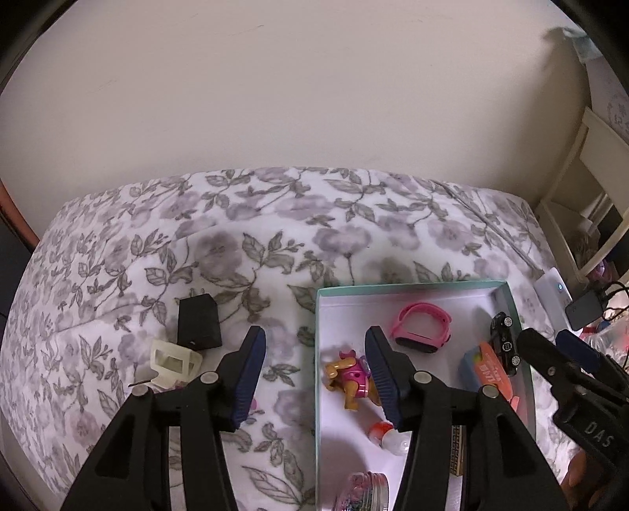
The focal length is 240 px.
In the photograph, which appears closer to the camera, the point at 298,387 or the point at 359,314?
the point at 298,387

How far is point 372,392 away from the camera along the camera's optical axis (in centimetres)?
17.6

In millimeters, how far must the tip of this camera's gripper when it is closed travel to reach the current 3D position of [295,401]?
113

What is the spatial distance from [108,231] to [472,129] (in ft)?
2.271

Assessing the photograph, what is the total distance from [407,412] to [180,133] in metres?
0.498

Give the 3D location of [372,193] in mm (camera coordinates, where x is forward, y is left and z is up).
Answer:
(344, -88, 116)

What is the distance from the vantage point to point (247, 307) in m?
0.253

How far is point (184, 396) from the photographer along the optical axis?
0.064 meters

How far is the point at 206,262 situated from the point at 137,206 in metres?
0.245

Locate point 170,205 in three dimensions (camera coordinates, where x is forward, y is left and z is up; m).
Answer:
(0.354, 0.246, 0.112)

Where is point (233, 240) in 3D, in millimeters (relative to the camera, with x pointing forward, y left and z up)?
(301, 104, 38)

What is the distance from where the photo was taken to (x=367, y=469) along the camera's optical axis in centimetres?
15.9

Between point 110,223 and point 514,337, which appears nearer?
point 514,337

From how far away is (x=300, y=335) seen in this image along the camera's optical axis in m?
0.236

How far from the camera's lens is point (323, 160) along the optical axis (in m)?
0.381

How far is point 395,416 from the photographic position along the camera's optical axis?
6.7 cm

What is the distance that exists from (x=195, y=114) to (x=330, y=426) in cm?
48.8

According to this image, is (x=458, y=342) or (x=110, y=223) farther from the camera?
(x=110, y=223)

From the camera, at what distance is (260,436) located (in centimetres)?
18.2

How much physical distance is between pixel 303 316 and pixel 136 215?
14.46 inches

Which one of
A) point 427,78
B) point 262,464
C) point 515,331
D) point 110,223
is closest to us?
point 262,464

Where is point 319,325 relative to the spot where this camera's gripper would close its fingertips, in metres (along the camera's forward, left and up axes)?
(0.090, -0.006, -0.016)

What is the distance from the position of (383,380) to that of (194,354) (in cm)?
19.5

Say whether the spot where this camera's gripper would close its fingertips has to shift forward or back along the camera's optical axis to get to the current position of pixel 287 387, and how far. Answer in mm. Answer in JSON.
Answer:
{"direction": "forward", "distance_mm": 78}

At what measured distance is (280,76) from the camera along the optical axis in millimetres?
275

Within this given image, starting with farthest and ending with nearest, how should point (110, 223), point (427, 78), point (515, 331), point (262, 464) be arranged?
point (110, 223) > point (427, 78) > point (515, 331) > point (262, 464)

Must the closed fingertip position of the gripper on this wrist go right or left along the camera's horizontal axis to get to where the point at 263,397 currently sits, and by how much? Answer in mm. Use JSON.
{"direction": "left", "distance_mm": 47}
